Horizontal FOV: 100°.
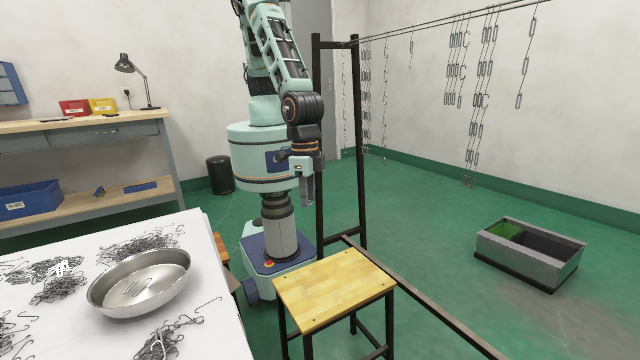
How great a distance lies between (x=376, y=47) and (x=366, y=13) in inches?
17.12

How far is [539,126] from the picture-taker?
6.963 feet

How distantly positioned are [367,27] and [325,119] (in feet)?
4.216

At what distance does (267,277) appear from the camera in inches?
49.62

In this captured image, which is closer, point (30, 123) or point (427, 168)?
point (30, 123)

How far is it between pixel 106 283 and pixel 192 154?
264.2 cm

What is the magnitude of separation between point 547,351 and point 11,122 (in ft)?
11.492

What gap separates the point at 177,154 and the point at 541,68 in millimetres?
3278

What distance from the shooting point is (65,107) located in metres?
2.155

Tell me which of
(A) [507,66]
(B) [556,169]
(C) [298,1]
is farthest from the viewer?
(C) [298,1]

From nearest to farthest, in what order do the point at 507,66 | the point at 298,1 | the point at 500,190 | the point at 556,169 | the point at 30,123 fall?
the point at 30,123
the point at 556,169
the point at 507,66
the point at 500,190
the point at 298,1

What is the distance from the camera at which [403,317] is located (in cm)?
127.5

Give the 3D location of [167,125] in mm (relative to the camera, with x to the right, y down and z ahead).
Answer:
(-1512, -540, 2687)

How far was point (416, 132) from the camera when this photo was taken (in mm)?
3190

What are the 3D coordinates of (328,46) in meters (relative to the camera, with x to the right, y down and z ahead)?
(0.032, -0.502, 1.019)

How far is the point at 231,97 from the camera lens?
9.538 feet

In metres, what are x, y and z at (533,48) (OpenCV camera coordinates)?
(1.613, -0.994, 2.047)

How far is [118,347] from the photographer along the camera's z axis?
0.375 meters

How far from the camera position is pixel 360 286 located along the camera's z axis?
0.858 meters

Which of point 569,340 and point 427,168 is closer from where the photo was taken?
point 569,340

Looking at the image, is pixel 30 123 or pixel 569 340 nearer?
pixel 569 340

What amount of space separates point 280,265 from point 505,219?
1.473m

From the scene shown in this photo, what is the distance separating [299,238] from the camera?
152.3 centimetres
